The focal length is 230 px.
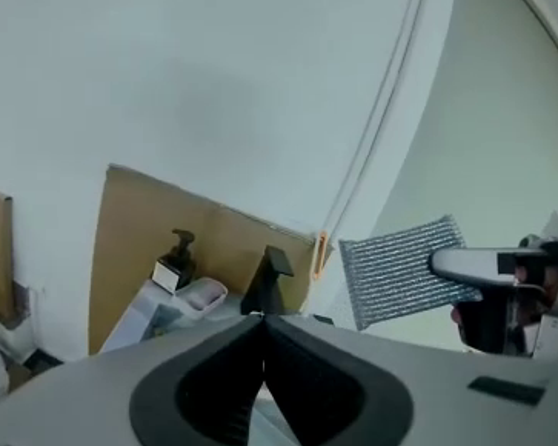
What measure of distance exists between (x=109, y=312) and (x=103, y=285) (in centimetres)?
10.2

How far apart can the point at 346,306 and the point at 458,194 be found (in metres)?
0.660

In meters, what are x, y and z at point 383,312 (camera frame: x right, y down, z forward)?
(0.093, 0.081, 0.196)

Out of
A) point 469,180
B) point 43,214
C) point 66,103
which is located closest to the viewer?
point 66,103

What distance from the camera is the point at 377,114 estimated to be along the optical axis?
54.8 cm

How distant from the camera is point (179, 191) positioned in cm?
52.4

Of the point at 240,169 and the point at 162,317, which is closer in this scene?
the point at 162,317

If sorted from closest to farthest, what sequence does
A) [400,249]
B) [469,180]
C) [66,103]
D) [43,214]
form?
[400,249] < [66,103] < [43,214] < [469,180]

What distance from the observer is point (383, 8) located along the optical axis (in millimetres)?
458

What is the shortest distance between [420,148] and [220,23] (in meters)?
0.754

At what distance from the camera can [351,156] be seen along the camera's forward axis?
0.576 metres

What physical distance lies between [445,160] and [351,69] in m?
0.556

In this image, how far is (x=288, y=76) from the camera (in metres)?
0.491

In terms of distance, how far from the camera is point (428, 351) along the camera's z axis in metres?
0.070

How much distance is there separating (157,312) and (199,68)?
560 millimetres

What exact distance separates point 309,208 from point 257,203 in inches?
5.38

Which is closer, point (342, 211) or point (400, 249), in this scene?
point (400, 249)

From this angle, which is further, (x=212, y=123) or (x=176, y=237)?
(x=176, y=237)

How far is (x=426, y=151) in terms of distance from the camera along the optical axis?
0.762 m

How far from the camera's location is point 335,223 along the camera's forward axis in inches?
24.50

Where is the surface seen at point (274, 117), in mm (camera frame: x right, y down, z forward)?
(-8, -250, 518)

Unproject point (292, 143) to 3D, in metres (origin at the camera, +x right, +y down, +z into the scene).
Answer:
(0.036, -0.192, 0.545)

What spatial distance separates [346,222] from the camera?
614mm
